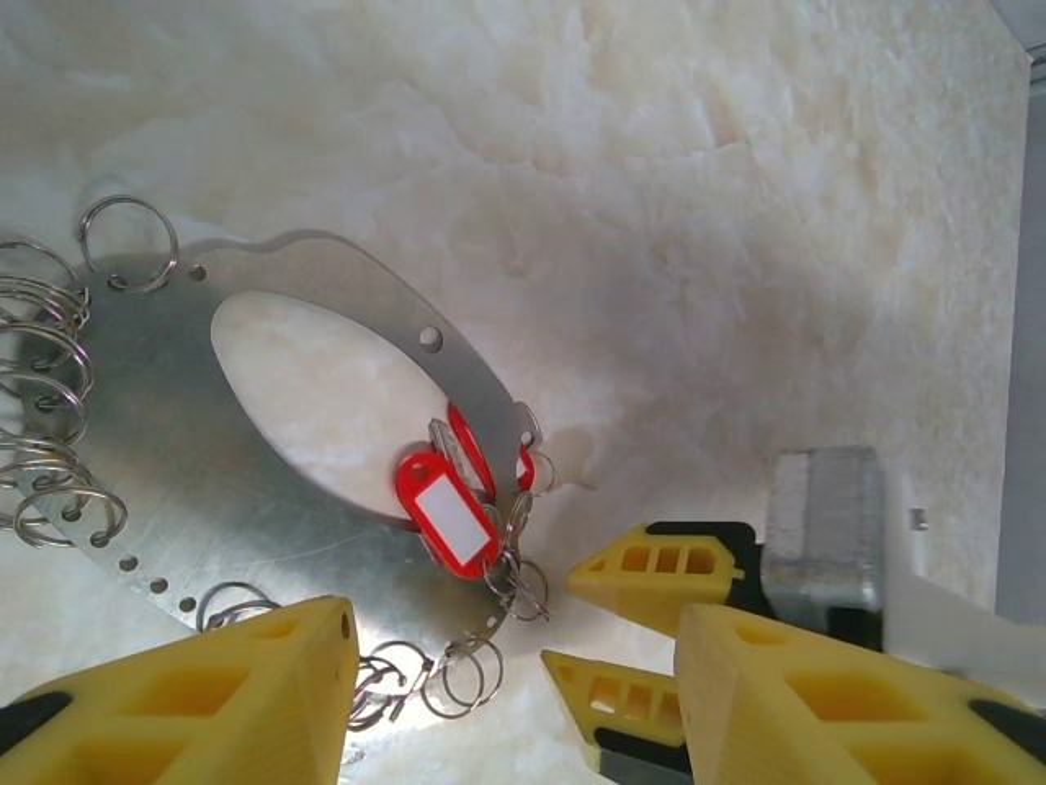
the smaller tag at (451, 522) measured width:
2.2 cm.
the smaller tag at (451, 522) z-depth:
22.0 cm.
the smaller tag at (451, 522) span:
4.7 cm.
